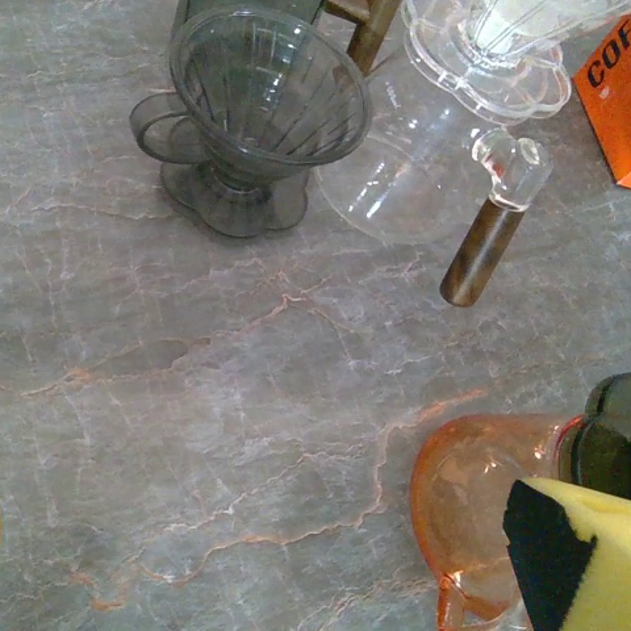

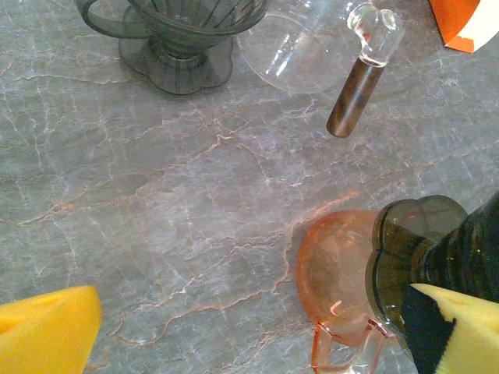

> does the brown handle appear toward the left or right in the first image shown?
right
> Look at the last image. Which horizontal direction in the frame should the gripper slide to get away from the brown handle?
left
